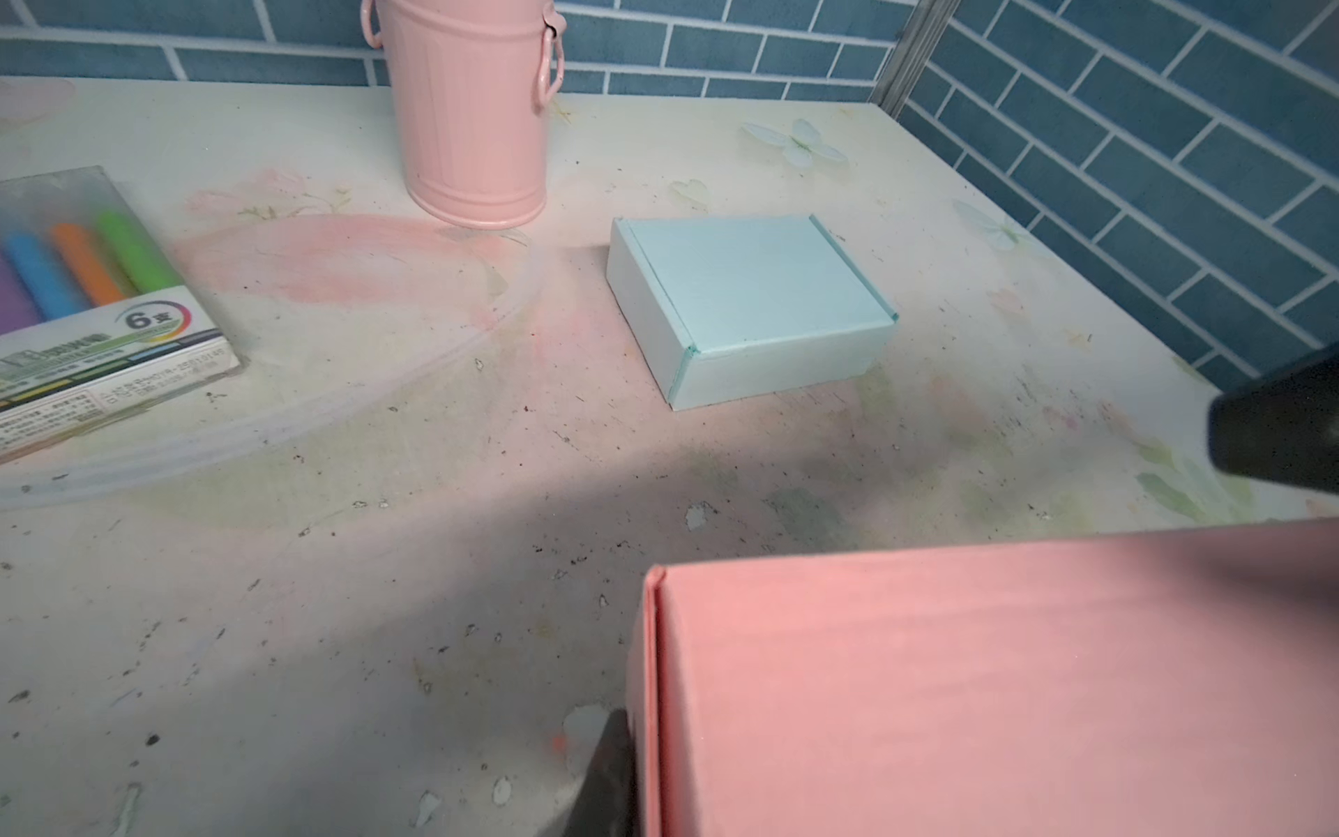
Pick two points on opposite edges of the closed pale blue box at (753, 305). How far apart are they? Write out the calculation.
Real size ≈ 11.3 cm
Endpoints: (736, 217), (770, 393)
Size in the image = √((770 - 736)² + (393 - 217)²) = 179 px
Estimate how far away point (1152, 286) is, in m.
0.503
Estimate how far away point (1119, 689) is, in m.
0.067
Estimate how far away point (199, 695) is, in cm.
15.7
